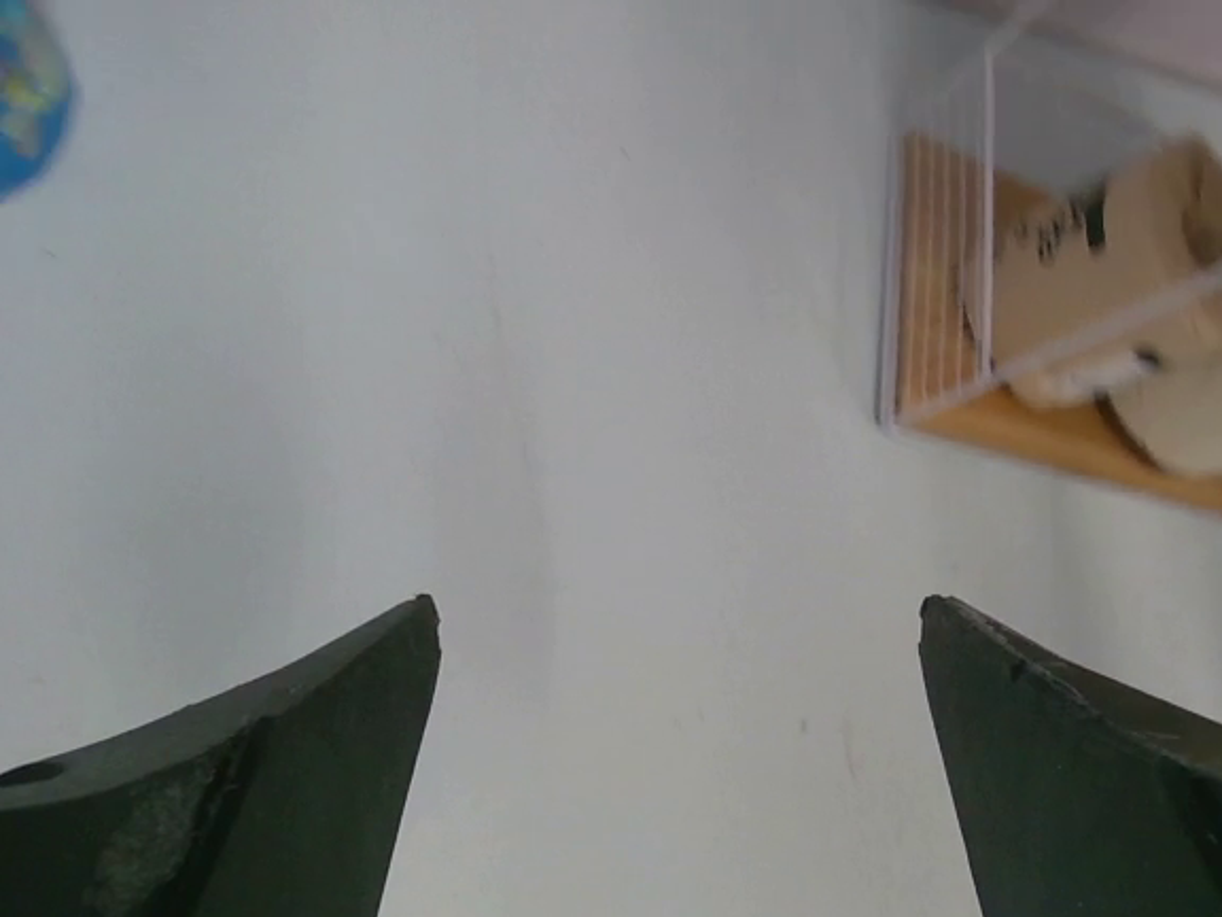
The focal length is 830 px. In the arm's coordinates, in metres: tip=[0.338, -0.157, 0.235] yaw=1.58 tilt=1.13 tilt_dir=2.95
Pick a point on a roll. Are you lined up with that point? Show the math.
Roll: at (1095, 253)
Spot straight below the gripper: (472, 658)
Error right in the picture ≈ 0.283 m
Error up in the picture ≈ 0.199 m
Picture right, in the arm's axes = (cos(yaw), sin(yaw)) = (cos(1.58), sin(1.58)) = (-0.009, 1.000)
Picture up, in the arm's axes = (-sin(yaw), cos(yaw)) = (-1.000, -0.009)
Move = error right * picture right + error up * picture up = 0.283 * (-0.009, 1.000) + 0.199 * (-1.000, -0.009) = (-0.202, 0.281) m
Goal = tip + move = (0.338, -0.157) + (-0.202, 0.281) = (0.136, 0.124) m
Length of the move = sqrt((-0.202)^2 + 0.281^2) = 0.346 m
Lined up (within 0.02 m)? 0.346 >= 0.02, so no
